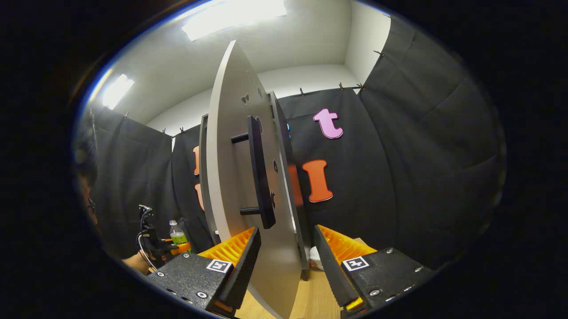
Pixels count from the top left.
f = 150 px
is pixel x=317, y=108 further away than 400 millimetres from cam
yes
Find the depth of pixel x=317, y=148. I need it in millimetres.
Approximately 755 millimetres.
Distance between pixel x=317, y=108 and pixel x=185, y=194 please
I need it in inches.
It comes to 42.3 inches.
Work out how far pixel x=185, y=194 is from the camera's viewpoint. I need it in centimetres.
About 76.4 centimetres.
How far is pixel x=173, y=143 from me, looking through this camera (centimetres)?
It's about 87.1 centimetres away.
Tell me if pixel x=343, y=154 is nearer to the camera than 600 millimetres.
no
